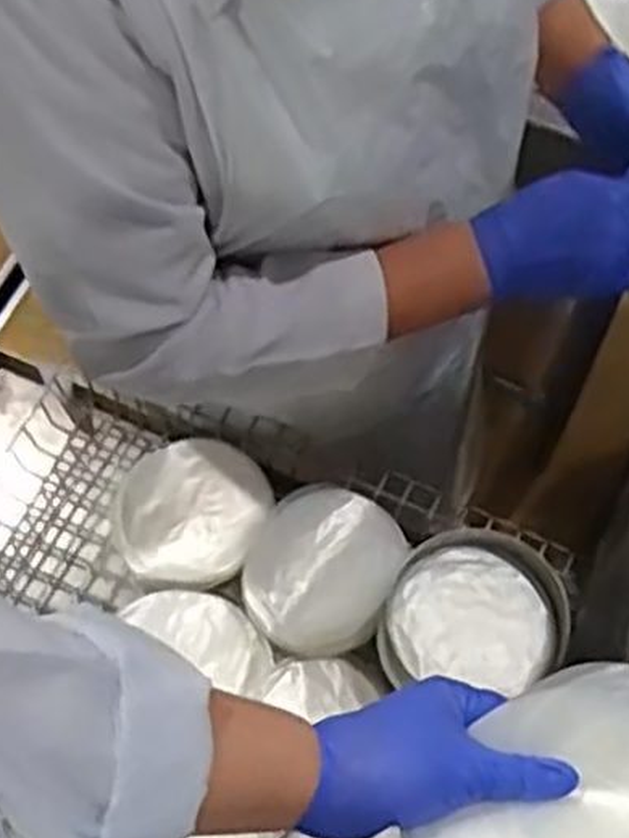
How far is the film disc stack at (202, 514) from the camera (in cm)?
96.0
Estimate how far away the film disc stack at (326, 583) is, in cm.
92.4
